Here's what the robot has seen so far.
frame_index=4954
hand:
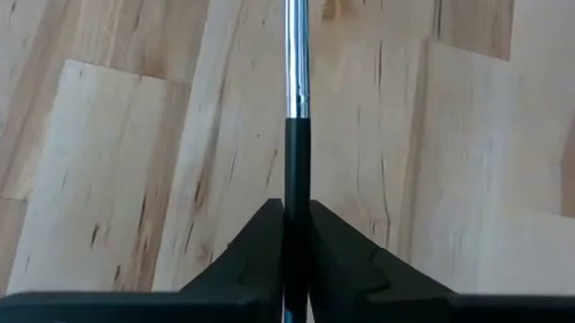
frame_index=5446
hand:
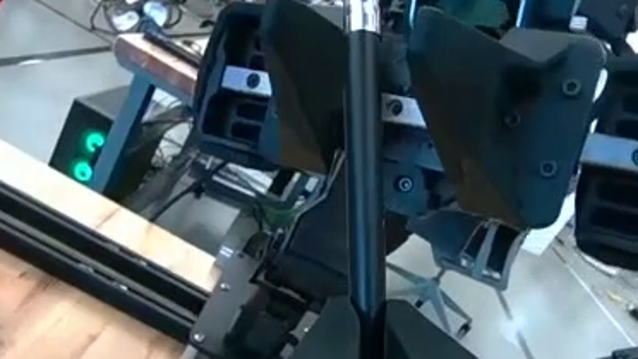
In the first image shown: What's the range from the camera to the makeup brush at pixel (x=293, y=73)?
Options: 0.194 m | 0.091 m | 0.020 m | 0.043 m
0.091 m
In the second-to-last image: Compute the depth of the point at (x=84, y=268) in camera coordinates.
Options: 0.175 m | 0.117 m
0.117 m
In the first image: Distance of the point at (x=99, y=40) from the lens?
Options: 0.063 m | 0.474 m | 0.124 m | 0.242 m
0.124 m
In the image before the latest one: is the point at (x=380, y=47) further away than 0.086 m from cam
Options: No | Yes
Yes
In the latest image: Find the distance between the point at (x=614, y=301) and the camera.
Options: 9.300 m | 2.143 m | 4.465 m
4.465 m
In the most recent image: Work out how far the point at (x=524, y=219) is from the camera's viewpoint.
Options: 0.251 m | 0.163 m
0.163 m
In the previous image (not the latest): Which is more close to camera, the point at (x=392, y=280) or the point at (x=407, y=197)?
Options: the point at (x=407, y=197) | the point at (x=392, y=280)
the point at (x=392, y=280)
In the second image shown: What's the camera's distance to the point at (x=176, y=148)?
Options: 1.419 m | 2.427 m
2.427 m
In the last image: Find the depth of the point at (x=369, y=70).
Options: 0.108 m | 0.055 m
0.108 m
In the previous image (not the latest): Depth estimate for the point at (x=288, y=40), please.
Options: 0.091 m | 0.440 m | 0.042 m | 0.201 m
0.091 m
